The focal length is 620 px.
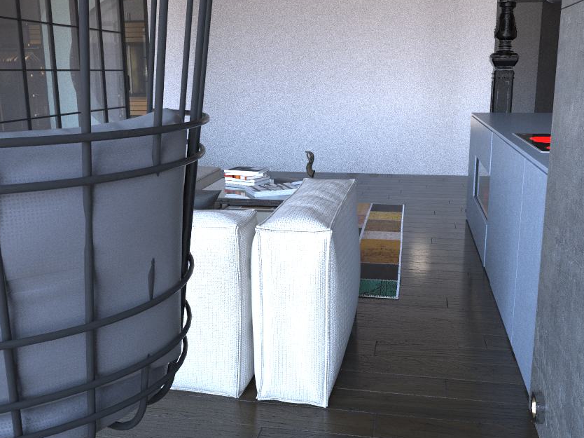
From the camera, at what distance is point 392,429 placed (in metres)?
2.08

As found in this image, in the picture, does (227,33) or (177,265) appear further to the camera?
(227,33)

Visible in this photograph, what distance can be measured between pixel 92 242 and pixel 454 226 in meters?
4.19

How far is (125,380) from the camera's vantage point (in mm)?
1023

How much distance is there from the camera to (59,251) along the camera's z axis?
2.72 ft

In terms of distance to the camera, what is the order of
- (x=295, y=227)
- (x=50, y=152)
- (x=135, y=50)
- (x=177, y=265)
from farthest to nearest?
(x=135, y=50) > (x=295, y=227) > (x=177, y=265) > (x=50, y=152)

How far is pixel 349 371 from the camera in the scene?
8.11 ft

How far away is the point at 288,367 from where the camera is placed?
219 centimetres

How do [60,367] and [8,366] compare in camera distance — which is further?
[60,367]

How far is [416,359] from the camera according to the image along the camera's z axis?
2.57 meters

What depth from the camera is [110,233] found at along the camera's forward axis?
2.85 feet

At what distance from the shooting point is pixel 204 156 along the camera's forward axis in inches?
298

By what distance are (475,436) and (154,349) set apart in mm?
1399

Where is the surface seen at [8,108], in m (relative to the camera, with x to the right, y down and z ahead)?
(-2.12, -0.83, 4.62)

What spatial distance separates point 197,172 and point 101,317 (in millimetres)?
4250

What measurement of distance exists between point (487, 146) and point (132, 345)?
10.5 feet

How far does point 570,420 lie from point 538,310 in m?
0.49

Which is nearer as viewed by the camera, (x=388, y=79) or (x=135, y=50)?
(x=388, y=79)

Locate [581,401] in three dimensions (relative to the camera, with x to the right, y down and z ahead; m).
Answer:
(0.72, 0.45, 1.54)

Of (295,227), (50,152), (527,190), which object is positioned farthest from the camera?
(527,190)

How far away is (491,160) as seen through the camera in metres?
3.56

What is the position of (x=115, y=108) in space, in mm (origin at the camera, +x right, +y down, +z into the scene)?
(-1789, -1117, 6289)

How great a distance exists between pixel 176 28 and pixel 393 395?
6004 mm
